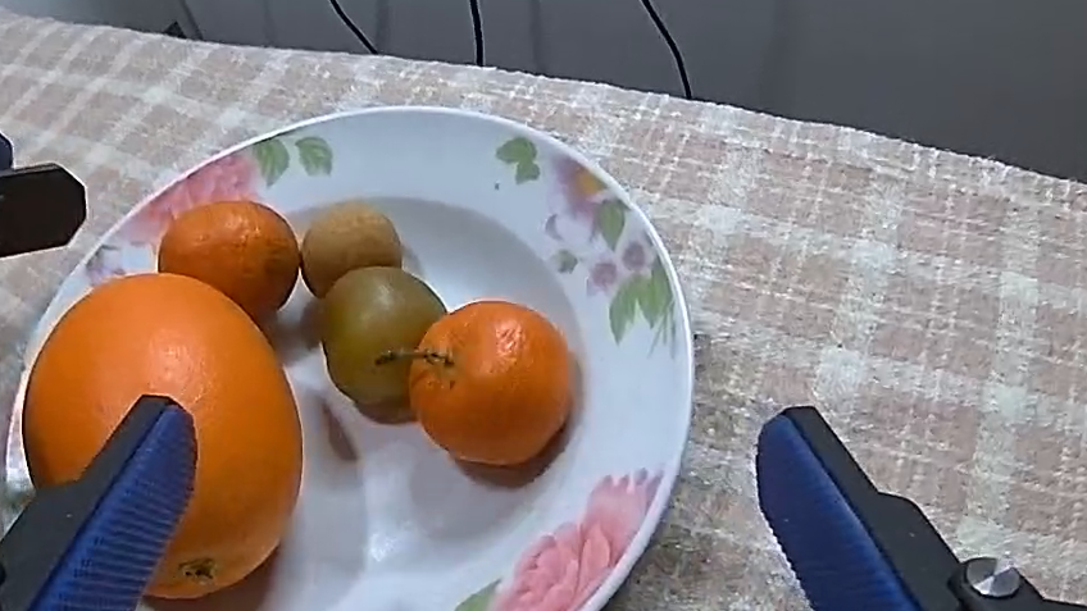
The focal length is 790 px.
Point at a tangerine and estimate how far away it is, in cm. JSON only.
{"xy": [490, 374], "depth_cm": 16.4}
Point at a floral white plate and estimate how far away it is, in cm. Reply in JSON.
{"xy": [426, 583], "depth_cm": 15.9}
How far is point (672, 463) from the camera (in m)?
0.144
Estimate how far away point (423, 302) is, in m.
0.193
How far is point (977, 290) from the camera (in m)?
0.188
